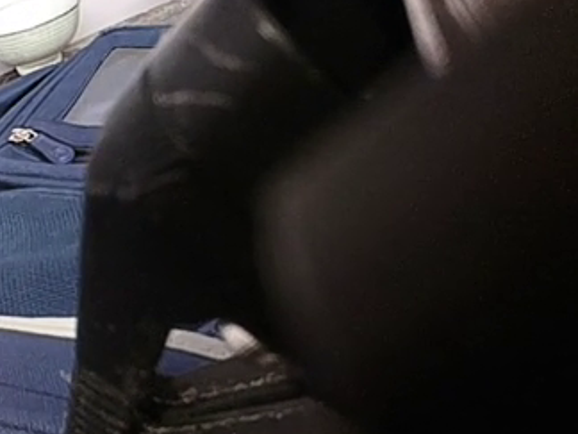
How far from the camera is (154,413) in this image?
93 millimetres

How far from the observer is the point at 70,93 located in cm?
34.6

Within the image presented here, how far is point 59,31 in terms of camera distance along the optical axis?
538 millimetres

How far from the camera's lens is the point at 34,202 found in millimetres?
254

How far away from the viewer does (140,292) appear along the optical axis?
47 mm

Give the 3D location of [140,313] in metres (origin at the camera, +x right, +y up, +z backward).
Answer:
(-0.012, -0.008, -0.050)

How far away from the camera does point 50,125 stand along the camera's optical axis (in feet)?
1.040

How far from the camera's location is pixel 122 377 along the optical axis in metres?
0.067

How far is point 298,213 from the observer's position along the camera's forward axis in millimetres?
36

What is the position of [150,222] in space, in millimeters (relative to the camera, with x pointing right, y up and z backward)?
(-9, 0, -38)

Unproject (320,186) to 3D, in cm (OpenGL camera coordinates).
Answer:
(0.2, 0.2, -3.6)

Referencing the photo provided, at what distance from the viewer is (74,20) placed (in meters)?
0.547
